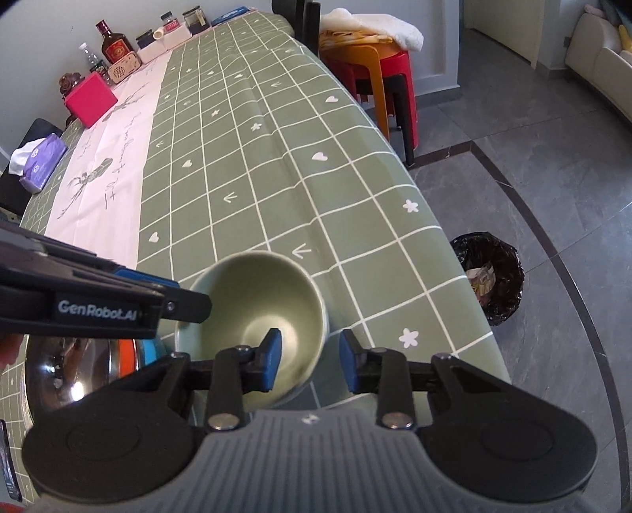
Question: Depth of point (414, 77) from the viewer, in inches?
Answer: It's 47 in away.

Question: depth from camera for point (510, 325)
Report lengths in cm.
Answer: I'd estimate 81 cm.

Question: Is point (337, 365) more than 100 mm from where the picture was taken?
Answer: yep

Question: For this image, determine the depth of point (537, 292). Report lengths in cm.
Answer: Point (537, 292) sits about 82 cm away.

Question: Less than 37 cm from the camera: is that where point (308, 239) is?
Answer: yep

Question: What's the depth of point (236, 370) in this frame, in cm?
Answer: Somewhere near 8 cm.

